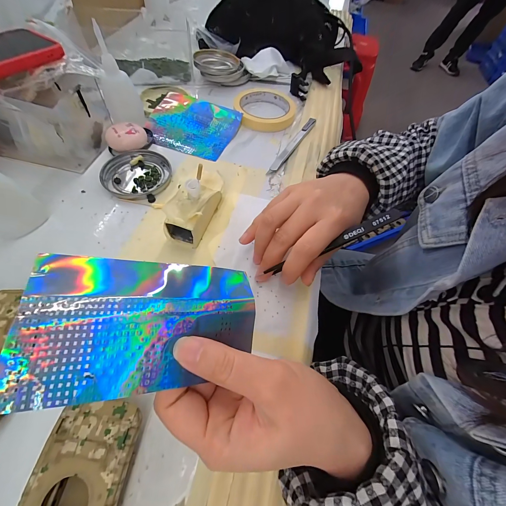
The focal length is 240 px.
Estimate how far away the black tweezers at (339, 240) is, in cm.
20.9
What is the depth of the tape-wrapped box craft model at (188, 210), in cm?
25.2
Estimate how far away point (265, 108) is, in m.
0.377
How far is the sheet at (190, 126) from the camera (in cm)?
35.0
